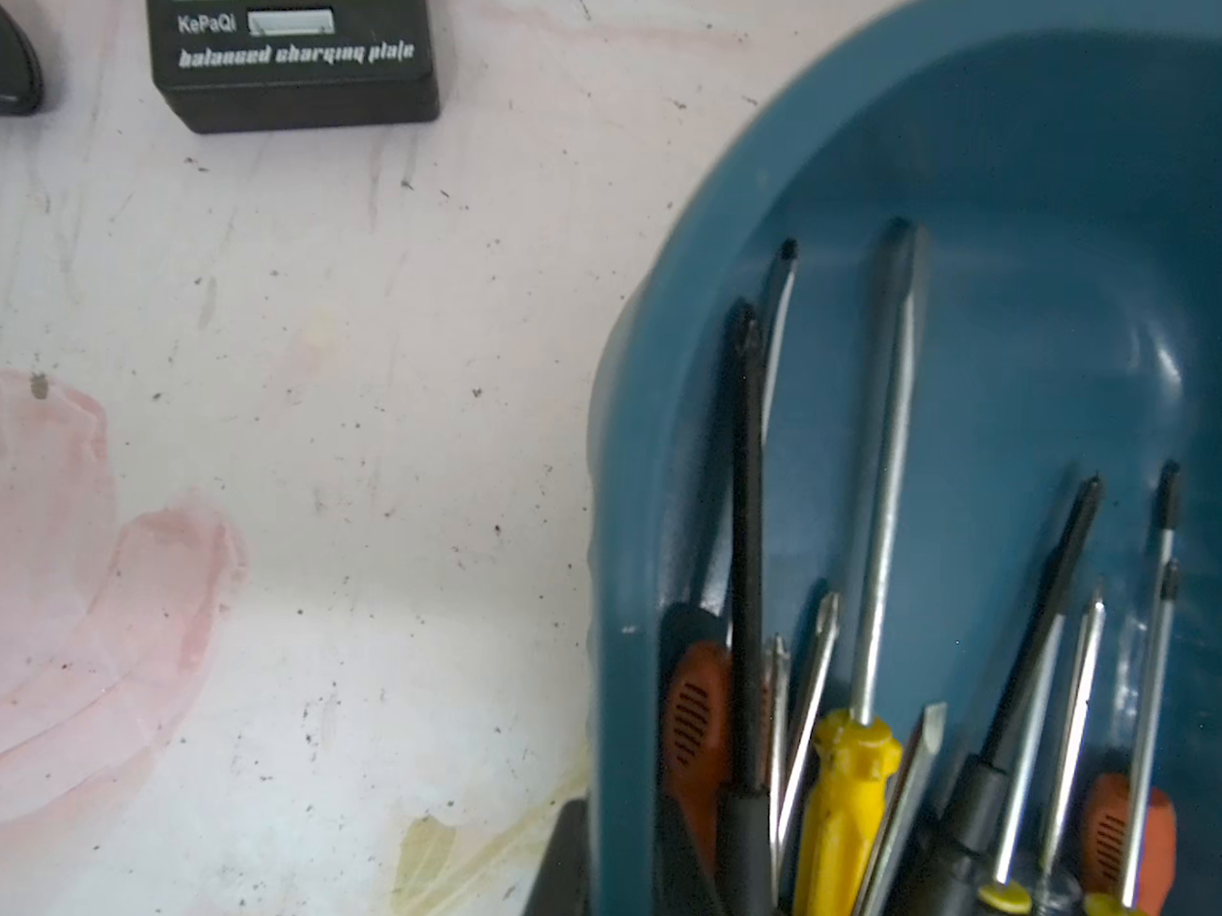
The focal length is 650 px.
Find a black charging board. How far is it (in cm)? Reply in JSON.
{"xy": [274, 46], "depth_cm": 16.7}
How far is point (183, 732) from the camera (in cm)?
16.3
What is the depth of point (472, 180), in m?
0.189
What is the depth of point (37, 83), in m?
0.168
